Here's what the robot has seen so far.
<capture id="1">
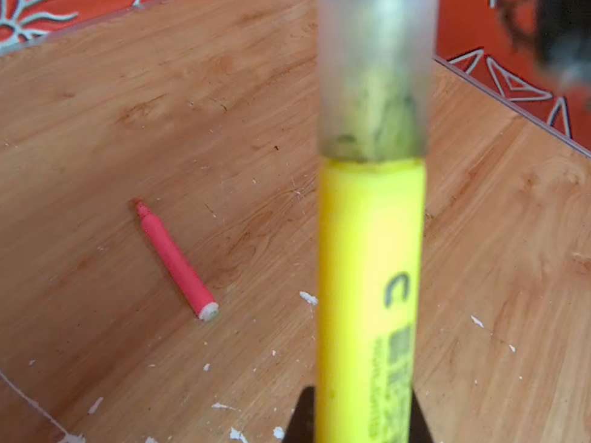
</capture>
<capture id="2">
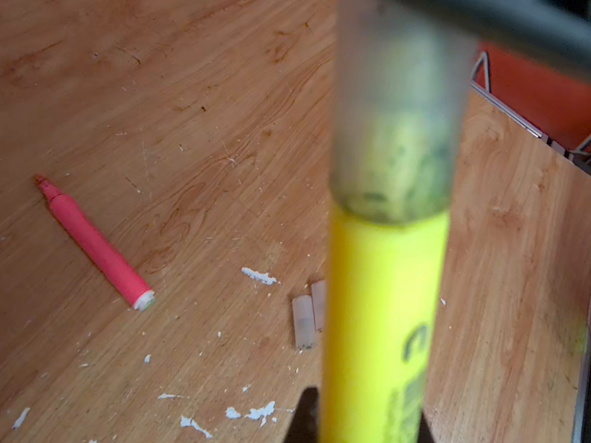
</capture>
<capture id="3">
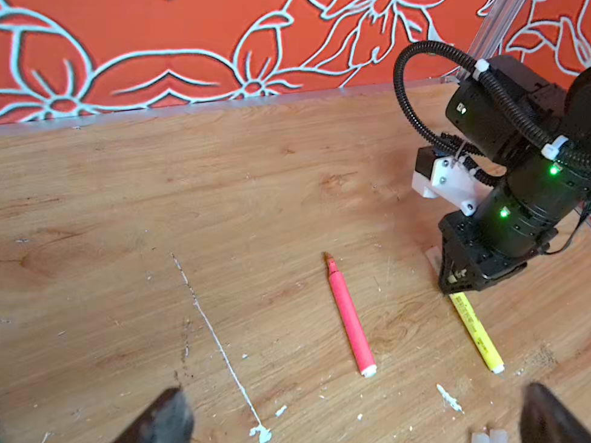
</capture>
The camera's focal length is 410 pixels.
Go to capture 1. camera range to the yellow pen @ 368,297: 2 in.
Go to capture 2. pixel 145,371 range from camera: 12 in.
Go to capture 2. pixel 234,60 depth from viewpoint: 17 in.
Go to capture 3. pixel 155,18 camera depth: 18 in.
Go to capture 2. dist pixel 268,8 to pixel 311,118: 6 in.
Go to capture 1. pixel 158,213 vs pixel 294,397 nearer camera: Pixel 294,397.
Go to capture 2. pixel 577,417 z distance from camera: 14 in.
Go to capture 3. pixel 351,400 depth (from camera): 15 in.
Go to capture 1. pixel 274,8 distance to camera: 23 in.
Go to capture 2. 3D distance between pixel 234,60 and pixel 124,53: 4 in.
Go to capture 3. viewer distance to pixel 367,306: 17 in.
